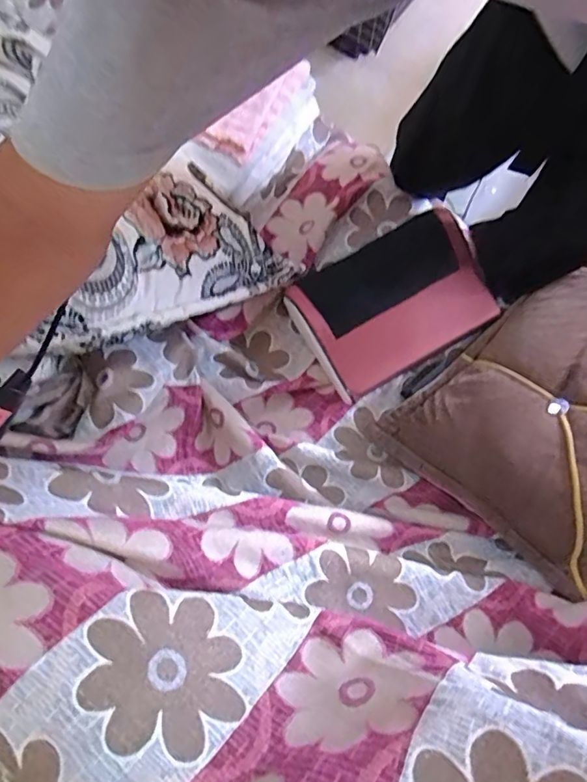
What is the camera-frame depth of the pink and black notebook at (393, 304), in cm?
85.5
